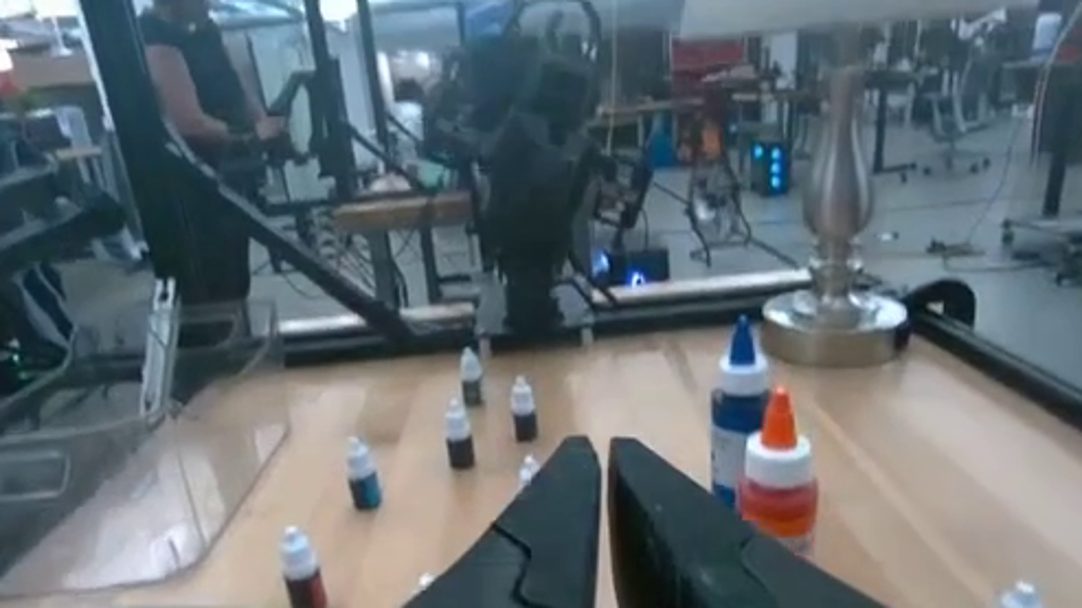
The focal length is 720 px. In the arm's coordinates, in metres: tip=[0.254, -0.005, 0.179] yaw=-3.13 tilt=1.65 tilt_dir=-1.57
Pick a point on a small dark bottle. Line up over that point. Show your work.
Small dark bottle: pixel (523, 400)
Spot straight below the gripper: below the image
Error right in the image ~ -0.027 m
Error up in the image ~ 0.414 m
Image right, in the arm's axes = (cos(yaw), sin(yaw)) = (cos(-3.13), sin(-3.13)) = (-1.000, -0.012)
Image up, in the arm's axes = (-sin(yaw), cos(yaw)) = (0.012, -1.000)
Move = error right * image right + error up * image up = -0.027 * (-1.000, -0.012) + 0.414 * (0.012, -1.000) = (0.032, -0.414) m
Goal = tip + move = (0.254, -0.005) + (0.032, -0.414) = (0.286, -0.419) m
Distance to move = sqrt(0.032**2 + (-0.414)**2) = 0.415 m
Lined up already (within 0.02 m)? 0.415 >= 0.02, so no
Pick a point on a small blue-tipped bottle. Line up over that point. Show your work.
Small blue-tipped bottle: pixel (742, 389)
Spot straight below the gripper: below the image
Error right in the image ~ 0.101 m
Error up in the image ~ 0.281 m
Image right, in the arm's axes = (cos(yaw), sin(yaw)) = (cos(-3.13), sin(-3.13)) = (-1.000, -0.012)
Image up, in the arm's axes = (-sin(yaw), cos(yaw)) = (0.012, -1.000)
Move = error right * image right + error up * image up = 0.101 * (-1.000, -0.012) + 0.281 * (0.012, -1.000) = (-0.098, -0.282) m
Goal = tip + move = (0.254, -0.005) + (-0.098, -0.282) = (0.156, -0.287) m
Distance to move = sqrt((-0.098)**2 + (-0.282)**2) = 0.299 m
Lined up already (within 0.02 m)? 0.299 >= 0.02, so no
